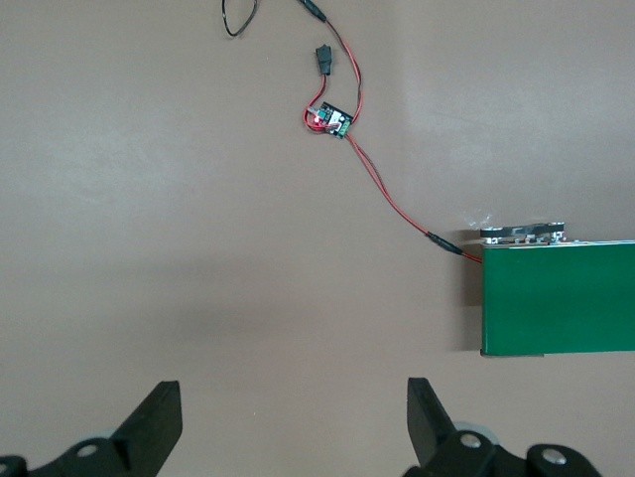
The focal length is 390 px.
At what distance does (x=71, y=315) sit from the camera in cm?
62.0

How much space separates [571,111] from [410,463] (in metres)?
0.593

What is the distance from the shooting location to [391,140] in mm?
558

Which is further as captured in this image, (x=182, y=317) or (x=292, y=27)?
(x=182, y=317)

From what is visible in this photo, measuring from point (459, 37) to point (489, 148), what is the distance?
160mm

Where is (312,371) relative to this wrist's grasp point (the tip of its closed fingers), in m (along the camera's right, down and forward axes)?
(-0.003, 0.142, 0.449)

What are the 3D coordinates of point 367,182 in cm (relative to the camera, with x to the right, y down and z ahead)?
(6.9, -8.9, 56.8)

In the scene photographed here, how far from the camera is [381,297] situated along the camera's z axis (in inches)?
23.26

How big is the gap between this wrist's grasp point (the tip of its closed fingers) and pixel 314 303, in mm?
434

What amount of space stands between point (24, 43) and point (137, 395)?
0.566 m

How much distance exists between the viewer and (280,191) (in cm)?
57.6

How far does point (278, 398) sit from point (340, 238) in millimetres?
281

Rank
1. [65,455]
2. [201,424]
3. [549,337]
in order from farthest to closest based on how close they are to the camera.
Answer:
1. [201,424]
2. [549,337]
3. [65,455]

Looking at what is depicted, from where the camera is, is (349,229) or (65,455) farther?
(349,229)

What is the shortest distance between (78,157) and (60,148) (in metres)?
0.032

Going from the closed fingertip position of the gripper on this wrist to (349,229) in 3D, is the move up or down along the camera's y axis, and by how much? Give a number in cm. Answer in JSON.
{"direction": "up", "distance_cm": 8.3}

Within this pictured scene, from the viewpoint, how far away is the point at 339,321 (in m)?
0.599

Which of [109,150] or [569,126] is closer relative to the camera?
[569,126]

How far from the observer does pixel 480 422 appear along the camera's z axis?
61.2cm

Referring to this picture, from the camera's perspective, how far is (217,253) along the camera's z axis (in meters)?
0.594

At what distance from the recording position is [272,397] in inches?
24.50

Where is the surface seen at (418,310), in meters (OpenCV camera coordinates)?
(0.150, 0.104, 0.591)

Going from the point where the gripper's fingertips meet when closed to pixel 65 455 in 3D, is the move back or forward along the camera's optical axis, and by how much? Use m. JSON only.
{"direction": "back", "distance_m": 0.062}

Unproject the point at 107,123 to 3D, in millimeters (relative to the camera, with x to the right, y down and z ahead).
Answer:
(-321, -179, 575)

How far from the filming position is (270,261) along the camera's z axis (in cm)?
59.1

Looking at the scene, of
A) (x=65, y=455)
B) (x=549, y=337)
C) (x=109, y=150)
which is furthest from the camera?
(x=109, y=150)

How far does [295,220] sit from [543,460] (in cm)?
50.3
